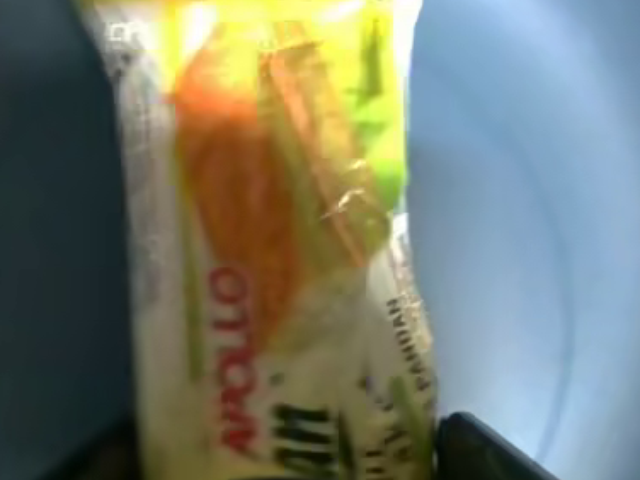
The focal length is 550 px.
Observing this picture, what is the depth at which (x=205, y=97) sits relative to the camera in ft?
0.25

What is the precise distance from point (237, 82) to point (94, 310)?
0.160 feet

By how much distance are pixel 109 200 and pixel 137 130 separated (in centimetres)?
2.5

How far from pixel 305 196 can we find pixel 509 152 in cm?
5.5

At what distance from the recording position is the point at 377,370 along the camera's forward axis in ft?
0.25

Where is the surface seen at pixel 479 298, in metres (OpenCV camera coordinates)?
(0.031, 0.012, 0.111)

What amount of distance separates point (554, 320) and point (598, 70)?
52 mm

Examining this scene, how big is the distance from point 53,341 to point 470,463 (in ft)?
0.23

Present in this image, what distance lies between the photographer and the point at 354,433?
0.08 meters

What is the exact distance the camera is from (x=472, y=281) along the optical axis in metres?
0.11

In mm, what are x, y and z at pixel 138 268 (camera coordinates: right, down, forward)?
(-26, 4, 77)

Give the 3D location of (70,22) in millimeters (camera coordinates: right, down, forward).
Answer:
(-44, -38, 94)

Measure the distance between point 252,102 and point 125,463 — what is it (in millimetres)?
56

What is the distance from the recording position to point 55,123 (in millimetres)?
94

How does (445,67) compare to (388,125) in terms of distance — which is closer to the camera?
(388,125)

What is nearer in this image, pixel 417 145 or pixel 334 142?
pixel 334 142

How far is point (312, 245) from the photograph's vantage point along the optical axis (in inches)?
3.03

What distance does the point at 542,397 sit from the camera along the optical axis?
0.369 feet

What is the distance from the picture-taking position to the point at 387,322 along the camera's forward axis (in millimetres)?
78

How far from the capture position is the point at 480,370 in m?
0.11

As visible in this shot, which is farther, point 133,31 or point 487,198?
point 487,198
